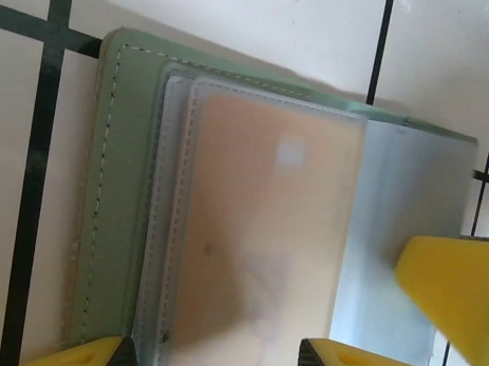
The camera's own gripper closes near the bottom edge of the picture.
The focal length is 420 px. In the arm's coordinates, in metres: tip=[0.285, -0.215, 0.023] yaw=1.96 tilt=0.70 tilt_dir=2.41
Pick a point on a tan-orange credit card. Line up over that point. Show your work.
Tan-orange credit card: at (260, 266)
Spot straight below the gripper: (195, 342)
Offset right in the image ~ 0.019 m
Offset up in the image ~ 0.016 m
Image right, in the arm's axes = (cos(yaw), sin(yaw)) = (cos(1.96), sin(1.96)) = (-0.379, 0.925)
Image up, in the arm's axes = (-sin(yaw), cos(yaw)) = (-0.925, -0.379)
Move = offset right * image right + offset up * image up = 0.019 * (-0.379, 0.925) + 0.016 * (-0.925, -0.379) = (-0.022, 0.012) m
Target = tip + move = (0.285, -0.215) + (-0.022, 0.012) = (0.263, -0.203) m
Length of the move = sqrt((-0.022)**2 + 0.012**2) = 0.025 m
Lined up before moving (within 0.02 m)? 0.025 >= 0.02, so no
